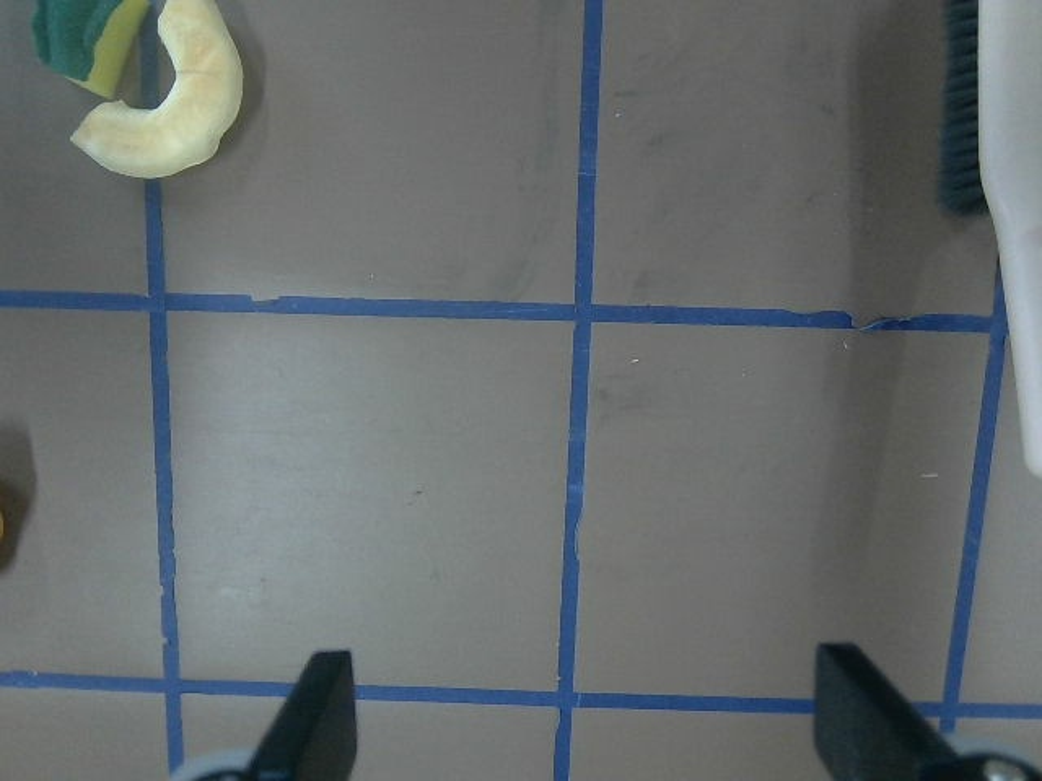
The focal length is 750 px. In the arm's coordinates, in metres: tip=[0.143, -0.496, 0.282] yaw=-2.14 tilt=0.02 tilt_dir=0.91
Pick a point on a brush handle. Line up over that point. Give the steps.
Brush handle: at (1003, 171)
Spot straight below the gripper: (556, 445)
Offset right in the picture ≈ 0.218 m
Offset up in the picture ≈ 0.143 m
Picture right, in the arm's axes = (cos(yaw), sin(yaw)) = (cos(-2.14), sin(-2.14)) = (-0.539, -0.842)
Picture up, in the arm's axes = (-sin(yaw), cos(yaw)) = (0.842, -0.539)
Move = offset right * picture right + offset up * picture up = 0.218 * (-0.539, -0.842) + 0.143 * (0.842, -0.539) = (0.003, -0.261) m
New position = tip + move = (0.143, -0.496) + (0.003, -0.261) = (0.146, -0.757) m
Length of the move = sqrt(0.003^2 + (-0.261)^2) = 0.261 m
Lined up already (within 0.02 m)? 0.261 >= 0.02, so no
